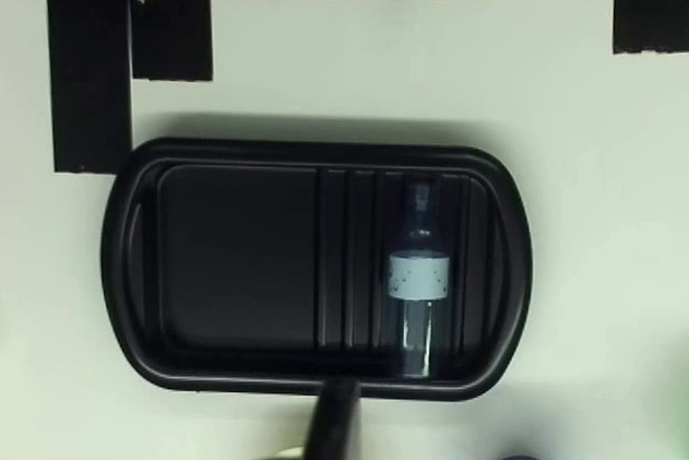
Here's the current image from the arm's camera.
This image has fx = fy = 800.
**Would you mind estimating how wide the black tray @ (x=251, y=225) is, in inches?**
Roughly 6 in

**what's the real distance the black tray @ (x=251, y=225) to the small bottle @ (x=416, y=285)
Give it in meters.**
Roughly 0.12 m

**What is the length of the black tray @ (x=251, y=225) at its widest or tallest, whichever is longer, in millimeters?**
Roughly 258 mm

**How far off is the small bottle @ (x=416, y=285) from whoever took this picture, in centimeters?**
Roughly 47 cm

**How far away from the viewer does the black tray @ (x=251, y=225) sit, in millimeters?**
Roughly 505 mm

